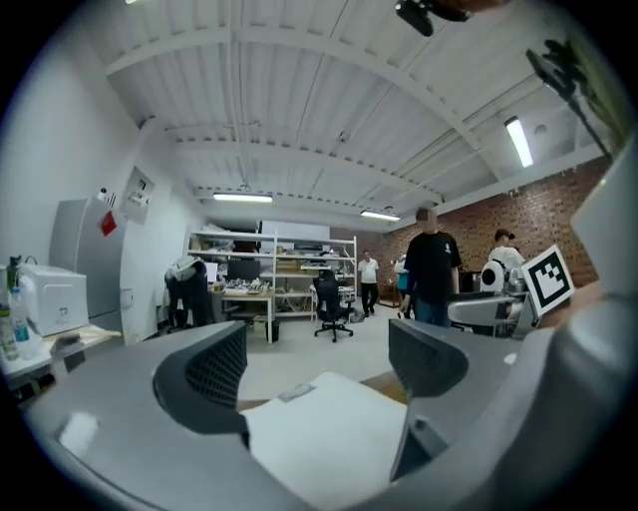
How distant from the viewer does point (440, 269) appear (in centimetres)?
104.2

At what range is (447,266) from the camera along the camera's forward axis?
3.372ft

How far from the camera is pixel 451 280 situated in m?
1.014

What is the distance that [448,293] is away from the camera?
1001mm

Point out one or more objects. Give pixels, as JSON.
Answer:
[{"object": "pillow", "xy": [329, 429]}]

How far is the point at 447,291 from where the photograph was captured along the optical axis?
1.004 m
